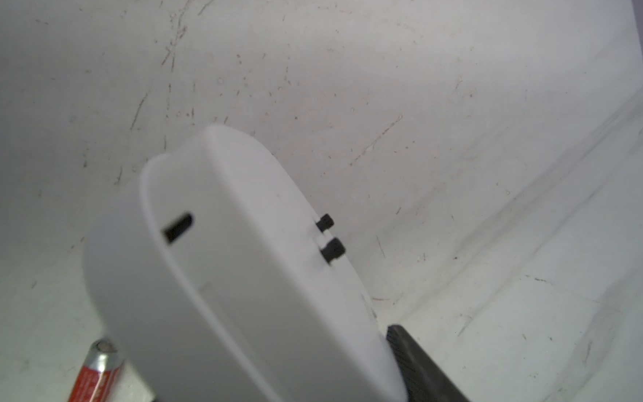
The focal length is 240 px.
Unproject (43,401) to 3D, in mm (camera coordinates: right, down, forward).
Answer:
(-122, 82, 100)

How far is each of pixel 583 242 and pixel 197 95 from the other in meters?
0.327

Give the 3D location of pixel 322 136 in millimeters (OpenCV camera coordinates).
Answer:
(0, -38, 155)

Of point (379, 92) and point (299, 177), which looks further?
point (379, 92)

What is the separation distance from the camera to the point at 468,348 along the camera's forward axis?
17.7 cm

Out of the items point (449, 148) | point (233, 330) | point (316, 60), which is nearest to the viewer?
point (233, 330)

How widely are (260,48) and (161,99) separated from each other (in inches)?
2.53

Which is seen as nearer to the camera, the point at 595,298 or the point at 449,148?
the point at 449,148

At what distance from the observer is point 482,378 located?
0.178 metres

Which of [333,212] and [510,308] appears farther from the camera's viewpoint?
[510,308]

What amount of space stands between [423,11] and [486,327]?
0.226 metres

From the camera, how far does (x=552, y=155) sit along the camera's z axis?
0.227 m

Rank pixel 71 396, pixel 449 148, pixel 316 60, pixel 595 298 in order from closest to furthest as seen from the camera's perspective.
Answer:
pixel 71 396 < pixel 316 60 < pixel 449 148 < pixel 595 298

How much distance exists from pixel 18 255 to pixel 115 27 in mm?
113

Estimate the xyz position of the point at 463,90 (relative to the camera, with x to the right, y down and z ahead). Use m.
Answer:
(0.111, -0.081, 0.199)

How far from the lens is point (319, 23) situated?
0.531 ft

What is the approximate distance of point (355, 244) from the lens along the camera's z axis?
0.156m

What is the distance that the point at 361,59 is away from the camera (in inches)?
6.70

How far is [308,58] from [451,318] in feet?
0.621

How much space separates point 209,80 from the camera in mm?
135

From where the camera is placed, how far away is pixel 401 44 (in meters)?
0.183

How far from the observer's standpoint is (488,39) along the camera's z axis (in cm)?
21.4

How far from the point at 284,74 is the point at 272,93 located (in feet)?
0.048
